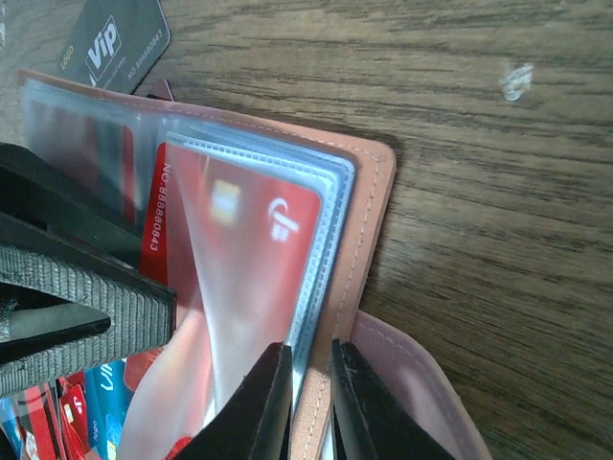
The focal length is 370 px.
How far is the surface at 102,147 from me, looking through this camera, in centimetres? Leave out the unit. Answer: 13.2
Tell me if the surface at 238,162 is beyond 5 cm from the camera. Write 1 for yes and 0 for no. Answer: 1
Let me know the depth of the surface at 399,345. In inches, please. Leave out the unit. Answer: 3.4
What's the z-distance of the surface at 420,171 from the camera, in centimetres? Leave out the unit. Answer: 8.2
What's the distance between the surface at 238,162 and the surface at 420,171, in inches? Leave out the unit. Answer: 1.9
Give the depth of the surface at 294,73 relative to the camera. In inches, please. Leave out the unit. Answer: 3.9
